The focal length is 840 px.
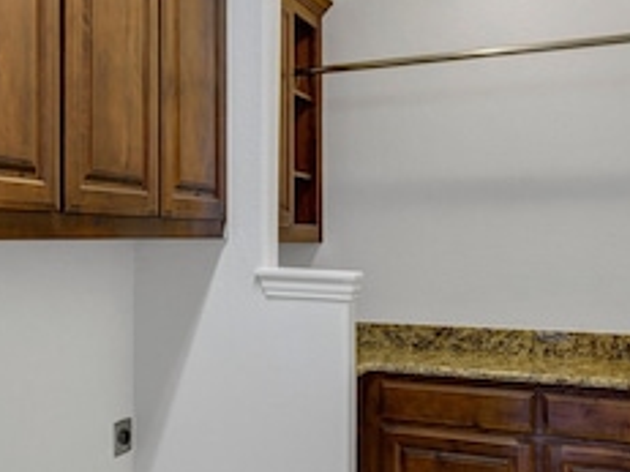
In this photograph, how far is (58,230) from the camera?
1.65 m

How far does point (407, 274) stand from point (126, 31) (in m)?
2.05

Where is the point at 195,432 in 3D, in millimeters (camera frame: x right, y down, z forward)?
(-377, 602, 2545)

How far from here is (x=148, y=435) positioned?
2.59 metres

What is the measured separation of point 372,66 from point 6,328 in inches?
68.6

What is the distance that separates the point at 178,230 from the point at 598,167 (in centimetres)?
191

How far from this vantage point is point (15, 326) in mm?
2030

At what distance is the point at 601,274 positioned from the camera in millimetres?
3470

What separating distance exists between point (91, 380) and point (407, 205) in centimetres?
175

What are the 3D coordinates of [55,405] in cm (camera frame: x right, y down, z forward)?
(-71, 46, 220)

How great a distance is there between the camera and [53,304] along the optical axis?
2.19 metres

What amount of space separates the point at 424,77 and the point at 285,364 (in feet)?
5.46

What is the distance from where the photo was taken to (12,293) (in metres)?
2.02

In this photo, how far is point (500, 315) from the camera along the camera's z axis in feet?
11.8

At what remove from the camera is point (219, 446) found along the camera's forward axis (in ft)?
8.27

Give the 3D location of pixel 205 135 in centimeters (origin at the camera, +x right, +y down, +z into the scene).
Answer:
(-32, -29, 235)

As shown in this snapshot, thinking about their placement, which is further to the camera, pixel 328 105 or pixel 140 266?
pixel 328 105

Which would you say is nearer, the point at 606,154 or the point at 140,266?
the point at 140,266

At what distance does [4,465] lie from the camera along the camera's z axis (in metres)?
1.99

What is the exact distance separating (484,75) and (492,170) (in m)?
0.39
